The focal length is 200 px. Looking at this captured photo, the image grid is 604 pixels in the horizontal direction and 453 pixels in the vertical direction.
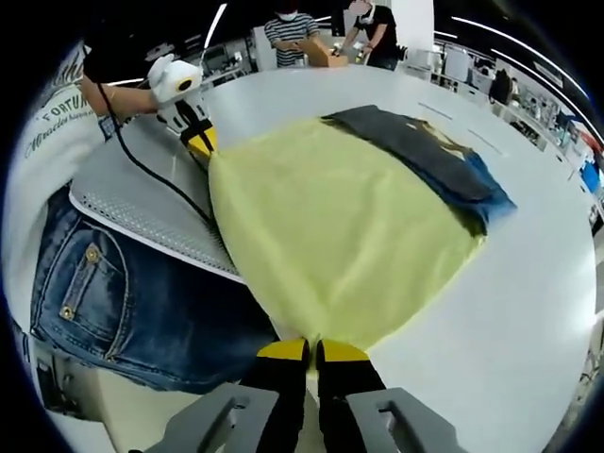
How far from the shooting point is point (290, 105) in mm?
423

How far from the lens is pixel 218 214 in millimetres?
189

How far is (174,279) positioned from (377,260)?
0.563 ft

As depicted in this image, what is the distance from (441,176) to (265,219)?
22.5cm

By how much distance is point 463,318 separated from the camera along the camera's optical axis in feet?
0.397

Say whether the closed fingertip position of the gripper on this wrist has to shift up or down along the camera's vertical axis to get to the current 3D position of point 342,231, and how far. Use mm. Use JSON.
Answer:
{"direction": "up", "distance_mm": 66}

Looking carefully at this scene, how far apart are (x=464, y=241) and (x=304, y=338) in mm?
173

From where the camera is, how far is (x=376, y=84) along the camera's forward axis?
53.4cm

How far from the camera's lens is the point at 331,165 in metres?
0.233

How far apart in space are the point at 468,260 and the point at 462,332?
6.8 cm

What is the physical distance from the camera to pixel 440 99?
0.458 m

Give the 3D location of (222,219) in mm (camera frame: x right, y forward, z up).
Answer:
(-87, 184, 25)

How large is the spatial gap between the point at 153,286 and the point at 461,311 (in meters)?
0.255

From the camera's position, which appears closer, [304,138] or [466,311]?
[466,311]

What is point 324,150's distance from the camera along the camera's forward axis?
0.258 metres

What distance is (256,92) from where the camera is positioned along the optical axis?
0.583 metres

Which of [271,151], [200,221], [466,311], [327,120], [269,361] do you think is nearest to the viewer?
[269,361]

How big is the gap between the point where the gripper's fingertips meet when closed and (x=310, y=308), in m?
0.017

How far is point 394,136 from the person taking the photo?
272 mm

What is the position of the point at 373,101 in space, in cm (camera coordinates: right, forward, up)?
(16.5, 40.4, 37.4)

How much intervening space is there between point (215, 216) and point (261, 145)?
16.3cm

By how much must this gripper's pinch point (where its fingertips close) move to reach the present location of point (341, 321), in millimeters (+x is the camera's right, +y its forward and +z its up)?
(11, 6, 1)

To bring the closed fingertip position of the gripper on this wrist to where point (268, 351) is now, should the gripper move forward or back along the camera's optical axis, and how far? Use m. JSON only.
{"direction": "back", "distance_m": 0.038}

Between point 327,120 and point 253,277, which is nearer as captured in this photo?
point 253,277

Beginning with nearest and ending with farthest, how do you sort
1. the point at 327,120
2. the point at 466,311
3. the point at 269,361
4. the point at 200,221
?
the point at 269,361 < the point at 466,311 < the point at 200,221 < the point at 327,120

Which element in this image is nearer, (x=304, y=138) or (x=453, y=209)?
(x=453, y=209)

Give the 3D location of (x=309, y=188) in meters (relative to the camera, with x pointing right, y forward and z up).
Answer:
(-0.001, 0.204, 0.059)
